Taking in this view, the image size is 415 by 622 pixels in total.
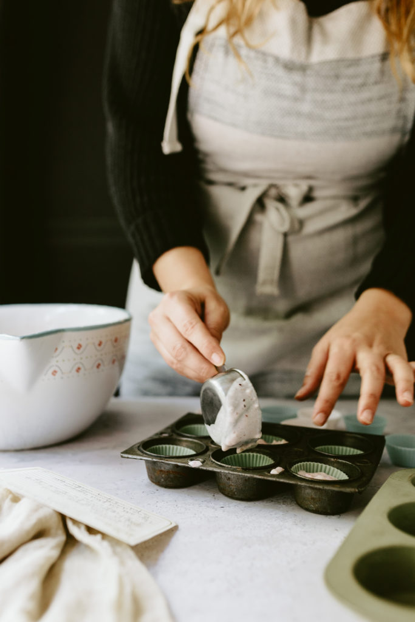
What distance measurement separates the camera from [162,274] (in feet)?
3.22

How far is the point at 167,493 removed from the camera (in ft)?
2.13

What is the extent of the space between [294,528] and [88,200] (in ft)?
5.86

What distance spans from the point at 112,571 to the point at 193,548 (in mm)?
92

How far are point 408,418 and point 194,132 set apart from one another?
2.17 ft

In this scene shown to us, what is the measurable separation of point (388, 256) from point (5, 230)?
5.21 feet

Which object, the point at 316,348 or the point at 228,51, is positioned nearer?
the point at 316,348

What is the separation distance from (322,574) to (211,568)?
11 cm

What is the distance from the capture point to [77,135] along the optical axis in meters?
2.09

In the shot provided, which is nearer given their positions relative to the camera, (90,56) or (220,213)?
(220,213)

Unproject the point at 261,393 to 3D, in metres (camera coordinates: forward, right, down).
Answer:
(1.12, 0.11, 0.17)

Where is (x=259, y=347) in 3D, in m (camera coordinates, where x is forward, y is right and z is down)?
(1.09, 0.10, 0.07)

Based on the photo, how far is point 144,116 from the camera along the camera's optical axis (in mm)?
1084

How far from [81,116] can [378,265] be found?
1521mm

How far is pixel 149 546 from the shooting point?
53cm

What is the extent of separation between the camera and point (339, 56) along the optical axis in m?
0.99

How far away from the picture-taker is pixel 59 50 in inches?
79.3

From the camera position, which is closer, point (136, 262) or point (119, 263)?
point (136, 262)

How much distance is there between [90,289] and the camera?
7.23 ft

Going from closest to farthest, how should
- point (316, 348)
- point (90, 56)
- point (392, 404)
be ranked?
1. point (316, 348)
2. point (392, 404)
3. point (90, 56)

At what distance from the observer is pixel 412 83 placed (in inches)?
39.4

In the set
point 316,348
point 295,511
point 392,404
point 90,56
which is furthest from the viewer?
point 90,56

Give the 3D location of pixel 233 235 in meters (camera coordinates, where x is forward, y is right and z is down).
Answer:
(1.07, 0.05, -0.15)
